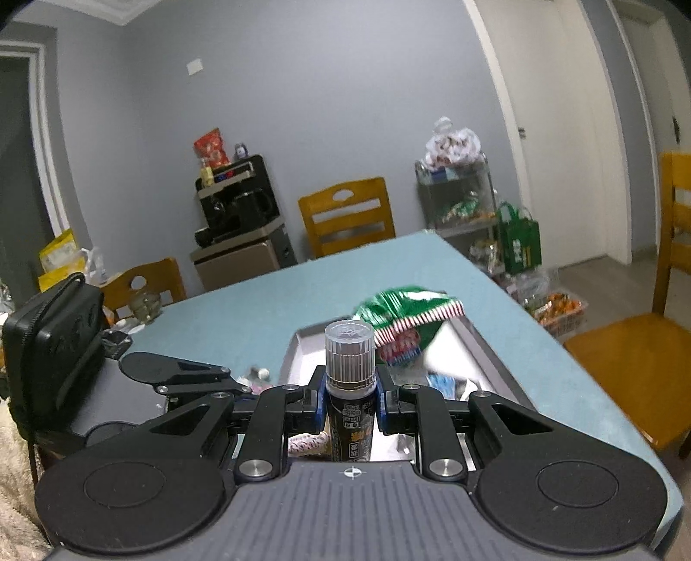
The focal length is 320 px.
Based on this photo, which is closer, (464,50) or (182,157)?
(464,50)

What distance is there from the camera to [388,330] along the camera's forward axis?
0.857 feet

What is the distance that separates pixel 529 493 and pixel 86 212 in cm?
168.8

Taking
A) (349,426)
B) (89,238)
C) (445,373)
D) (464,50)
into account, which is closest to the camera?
(349,426)

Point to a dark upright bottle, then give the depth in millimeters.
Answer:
(349, 414), 111 millimeters

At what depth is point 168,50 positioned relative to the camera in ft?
4.288

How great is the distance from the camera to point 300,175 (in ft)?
5.321

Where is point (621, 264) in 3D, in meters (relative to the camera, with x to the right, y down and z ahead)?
(1.913, -0.198, 1.707)

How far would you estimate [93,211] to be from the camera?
111.4cm

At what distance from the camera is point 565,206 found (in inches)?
67.37

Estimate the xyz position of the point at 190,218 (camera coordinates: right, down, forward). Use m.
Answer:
(-0.988, -0.444, 1.722)

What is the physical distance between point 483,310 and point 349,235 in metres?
1.309

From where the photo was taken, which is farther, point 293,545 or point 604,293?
point 604,293

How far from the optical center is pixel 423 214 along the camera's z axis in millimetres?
1683

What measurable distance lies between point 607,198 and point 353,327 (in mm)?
2467

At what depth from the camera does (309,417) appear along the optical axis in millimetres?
91

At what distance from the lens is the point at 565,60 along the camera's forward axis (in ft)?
4.373

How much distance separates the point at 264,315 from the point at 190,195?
1.481 m
